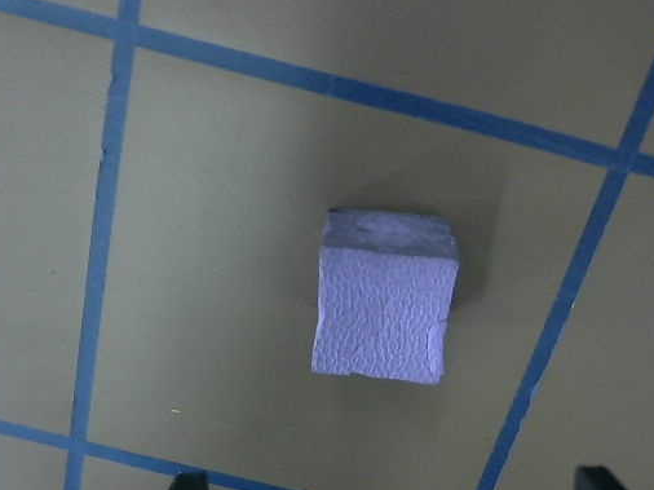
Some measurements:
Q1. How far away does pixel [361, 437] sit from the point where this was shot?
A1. 34 cm

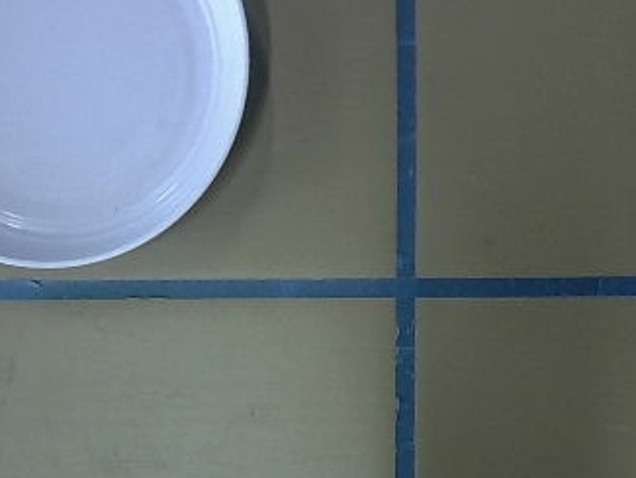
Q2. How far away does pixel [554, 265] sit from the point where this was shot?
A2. 45 cm

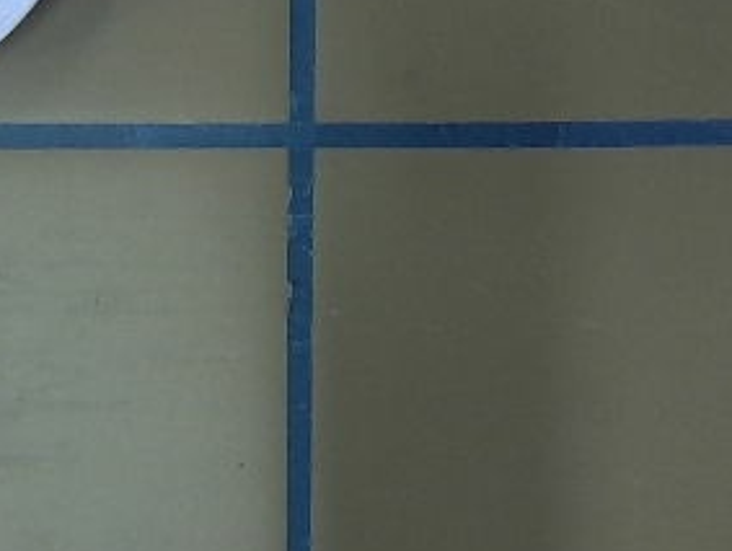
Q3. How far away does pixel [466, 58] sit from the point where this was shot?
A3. 45 cm

